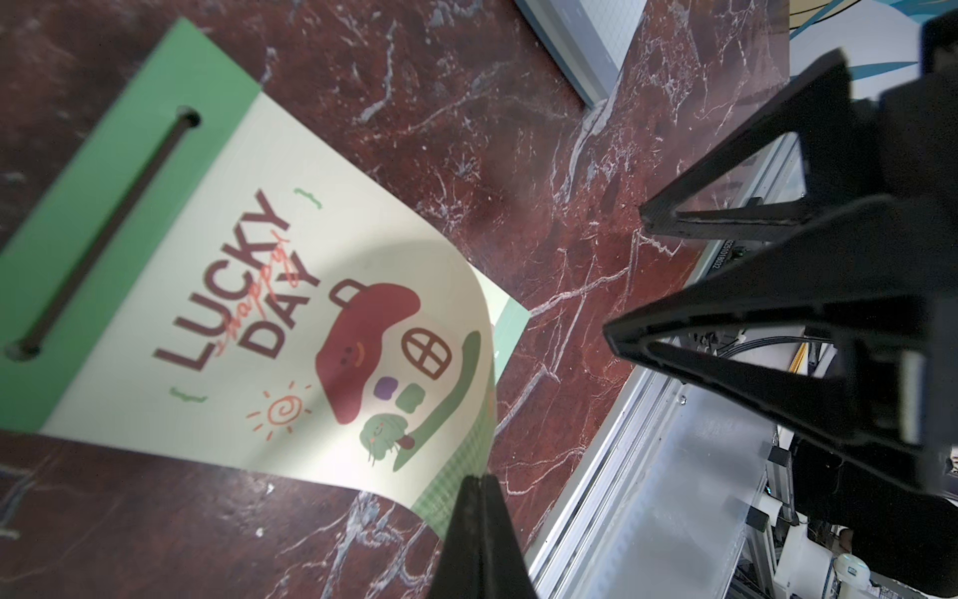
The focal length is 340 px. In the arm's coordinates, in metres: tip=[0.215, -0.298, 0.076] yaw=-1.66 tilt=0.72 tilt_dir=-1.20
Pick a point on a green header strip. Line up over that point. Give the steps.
Green header strip: at (191, 76)
Where the gripper would land: (400, 415)
Error right in the picture ~ -0.052 m
Error up in the picture ~ 0.106 m
Picture right, in the arm's axes = (cos(yaw), sin(yaw)) = (cos(-1.66), sin(-1.66)) = (-0.089, -0.996)
Picture up, in the arm's axes = (-sin(yaw), cos(yaw)) = (0.996, -0.089)
Move = error right * picture right + error up * picture up = -0.052 * (-0.089, -0.996) + 0.106 * (0.996, -0.089) = (0.110, 0.042) m
Goal = tip + move = (0.215, -0.298) + (0.110, 0.042) = (0.325, -0.256) m
Length of the move = sqrt(0.110**2 + 0.042**2) = 0.118 m
Already lined up (within 0.02 m)? 0.118 >= 0.02, so no
